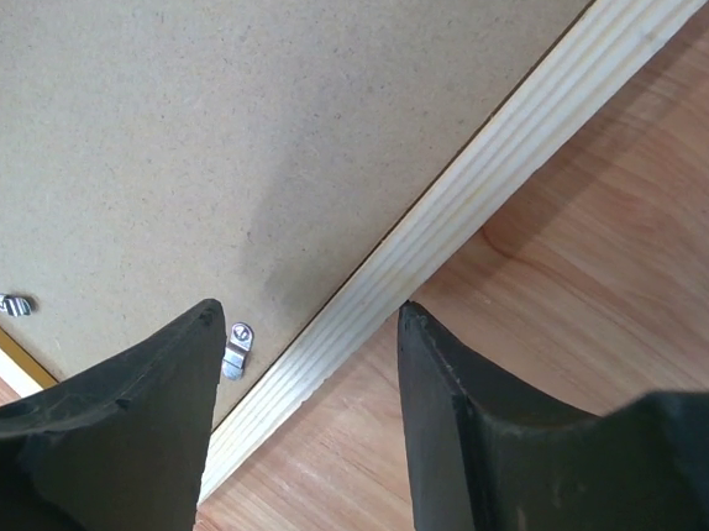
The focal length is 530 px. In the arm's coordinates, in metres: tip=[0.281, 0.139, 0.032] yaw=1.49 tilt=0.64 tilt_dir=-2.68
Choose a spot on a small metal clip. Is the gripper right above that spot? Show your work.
Small metal clip: pixel (240, 338)
Going straight down, the gripper lands at: (325, 290)
Gap right in the picture ≈ -0.032 m
Gap up in the picture ≈ -0.023 m
Picture right, in the arm's axes = (cos(yaw), sin(yaw)) = (cos(1.49), sin(1.49)) = (0.081, 0.997)
Picture up, in the arm's axes = (-sin(yaw), cos(yaw)) = (-0.997, 0.081)
Move = gap right * picture right + gap up * picture up = -0.032 * (0.081, 0.997) + (-0.023) * (-0.997, 0.081) = (0.020, -0.034) m
Goal = tip + move = (0.281, 0.139) + (0.020, -0.034) = (0.301, 0.105) m
Distance to move = sqrt(0.020^2 + (-0.034)^2) = 0.039 m
Lined up (within 0.02 m)? 0.039 >= 0.02, so no
